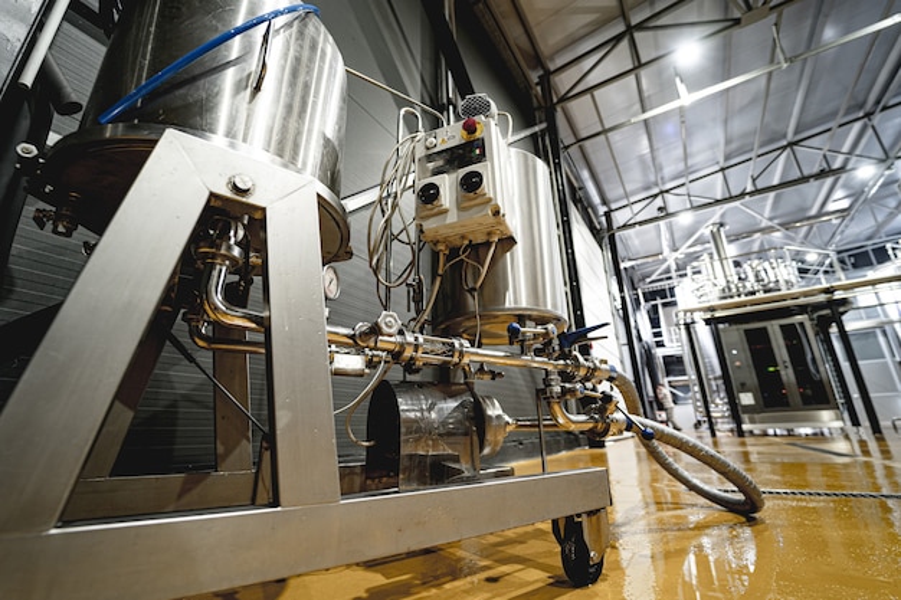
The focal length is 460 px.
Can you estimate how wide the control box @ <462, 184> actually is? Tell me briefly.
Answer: Width-wise, the control box @ <462, 184> comes in at 27.7 cm.
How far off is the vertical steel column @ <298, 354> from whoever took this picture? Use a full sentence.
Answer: The distance between the lens and the vertical steel column @ <298, 354> is 76.7 cm.
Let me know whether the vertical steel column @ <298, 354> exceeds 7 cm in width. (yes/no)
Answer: Yes
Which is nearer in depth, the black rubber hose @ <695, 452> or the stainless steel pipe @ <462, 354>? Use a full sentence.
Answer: Of the black rubber hose @ <695, 452> and the stainless steel pipe @ <462, 354>, the lower depth value goes to the stainless steel pipe.
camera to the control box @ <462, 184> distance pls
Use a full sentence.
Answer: Seen from the camera, the control box @ <462, 184> lies at a depth of 137.1 cm.
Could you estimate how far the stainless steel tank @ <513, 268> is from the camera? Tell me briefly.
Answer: The depth of the stainless steel tank @ <513, 268> is 148.9 cm.
